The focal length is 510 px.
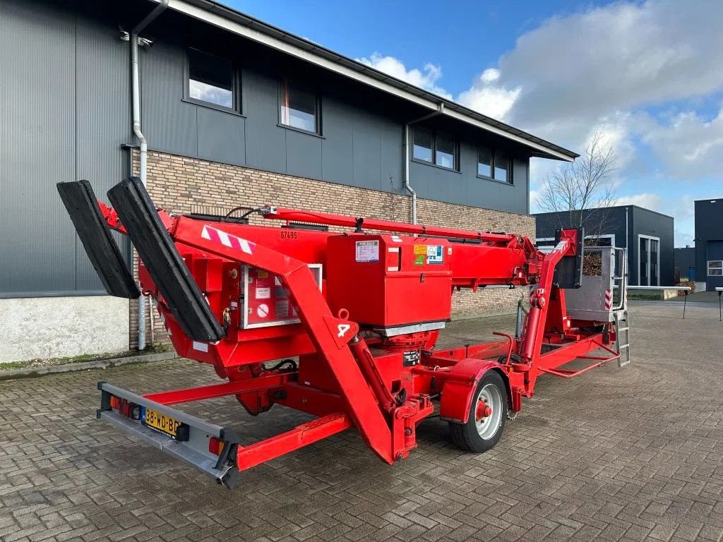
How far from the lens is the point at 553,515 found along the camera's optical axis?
11.6ft

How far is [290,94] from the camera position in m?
10.9

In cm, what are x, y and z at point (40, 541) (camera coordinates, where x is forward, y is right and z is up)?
(319, -199, -168)

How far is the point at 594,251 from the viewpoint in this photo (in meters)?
8.48

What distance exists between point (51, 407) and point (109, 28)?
6185 mm

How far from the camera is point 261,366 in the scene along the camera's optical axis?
15.9 ft

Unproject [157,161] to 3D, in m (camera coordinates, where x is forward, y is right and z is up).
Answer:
(8.76, -3.49, 1.86)

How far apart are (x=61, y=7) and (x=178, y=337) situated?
717 centimetres

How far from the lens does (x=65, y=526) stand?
336 centimetres

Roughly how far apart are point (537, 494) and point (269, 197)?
7.73m

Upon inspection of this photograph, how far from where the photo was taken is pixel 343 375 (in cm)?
368

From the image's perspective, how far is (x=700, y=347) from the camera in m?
10.9

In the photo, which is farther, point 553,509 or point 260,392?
point 260,392

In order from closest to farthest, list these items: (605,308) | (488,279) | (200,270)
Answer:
(200,270), (488,279), (605,308)

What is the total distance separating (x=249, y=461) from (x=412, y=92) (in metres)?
10.8

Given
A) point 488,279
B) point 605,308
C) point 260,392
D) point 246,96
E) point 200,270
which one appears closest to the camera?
point 200,270

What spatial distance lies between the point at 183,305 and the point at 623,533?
10.2 feet

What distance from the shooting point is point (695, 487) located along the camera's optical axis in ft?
13.1

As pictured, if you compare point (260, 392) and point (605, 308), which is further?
point (605, 308)

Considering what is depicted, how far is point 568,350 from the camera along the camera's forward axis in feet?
22.6

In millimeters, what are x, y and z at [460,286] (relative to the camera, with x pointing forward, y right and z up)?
(5715, 1105, -177)

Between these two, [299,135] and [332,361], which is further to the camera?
[299,135]

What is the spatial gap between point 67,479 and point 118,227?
213 cm
